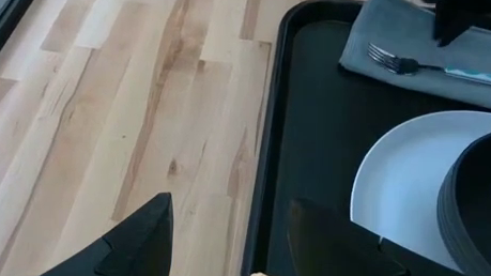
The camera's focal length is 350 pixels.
Prompt: Along the gripper's forward direction, how far do the fingertips have left to the white plate @ [408, 161] in mm?
Response: 230

Prompt: How far away from the fingertips is the dark bowl @ [489, 188] in mm?
Response: 327

Prompt: How far does the hand have to reach forward to get level with the tray @ [335, 108] in mm?
Response: 295

Prompt: Do I correct left or right to get aligned with the tray @ [335, 108]?
Response: right

Prompt: lateral delta fingertips to the white plate @ [408, 161]
(in mm)
Response: right 203

